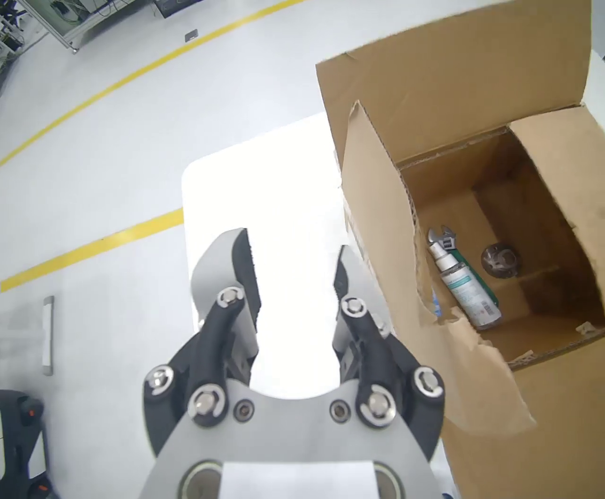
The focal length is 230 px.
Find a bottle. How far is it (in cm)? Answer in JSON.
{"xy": [475, 302], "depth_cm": 31.4}
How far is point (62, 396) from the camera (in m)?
1.16
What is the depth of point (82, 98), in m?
1.81
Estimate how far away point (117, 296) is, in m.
1.25
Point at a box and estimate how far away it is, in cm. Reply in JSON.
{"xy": [459, 122], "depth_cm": 23.5}
